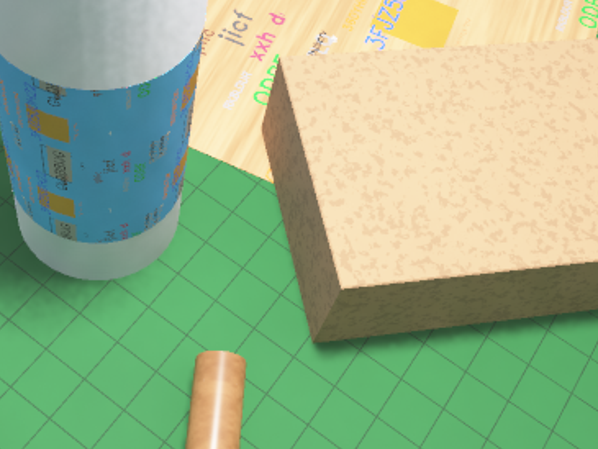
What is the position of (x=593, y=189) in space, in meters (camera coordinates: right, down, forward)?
(0.147, -0.018, 0.435)

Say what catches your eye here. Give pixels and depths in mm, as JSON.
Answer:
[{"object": "box", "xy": [489, 184], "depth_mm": 424}]

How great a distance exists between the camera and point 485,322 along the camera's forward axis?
18.01 inches

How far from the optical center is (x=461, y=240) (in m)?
0.404

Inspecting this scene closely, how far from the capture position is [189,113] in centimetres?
35.7

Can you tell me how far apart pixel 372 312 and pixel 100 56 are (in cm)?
19.4

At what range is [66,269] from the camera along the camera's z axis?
0.420 m

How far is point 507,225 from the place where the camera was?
41.3cm

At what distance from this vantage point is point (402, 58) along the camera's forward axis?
45.7cm

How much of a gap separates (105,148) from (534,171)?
0.728ft

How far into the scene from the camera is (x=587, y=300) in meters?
0.460

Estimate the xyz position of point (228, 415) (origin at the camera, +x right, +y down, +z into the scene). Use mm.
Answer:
(-32, 87, 380)

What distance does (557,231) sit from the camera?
417mm

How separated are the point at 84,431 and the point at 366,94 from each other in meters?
0.221
